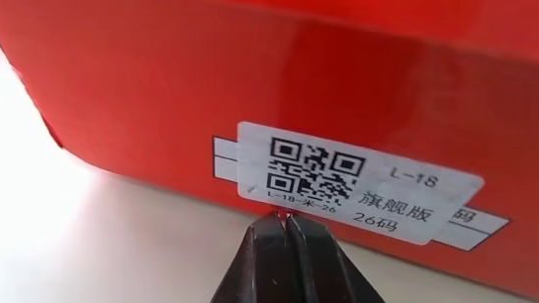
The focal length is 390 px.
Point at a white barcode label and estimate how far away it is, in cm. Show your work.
Location: (360, 181)
Edges: (237, 158), (455, 211)
Span in pixels = sqrt((455 - 237)^2 + (211 - 158)^2) = 224 px
Physical span ≈ 4.8 cm
Distance from the camera = focal length * physical span / span in pixels = 390 * 4.8 / 224 = 8.4 cm
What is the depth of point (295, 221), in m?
0.083
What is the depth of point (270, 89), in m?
0.070
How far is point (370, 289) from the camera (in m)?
0.069
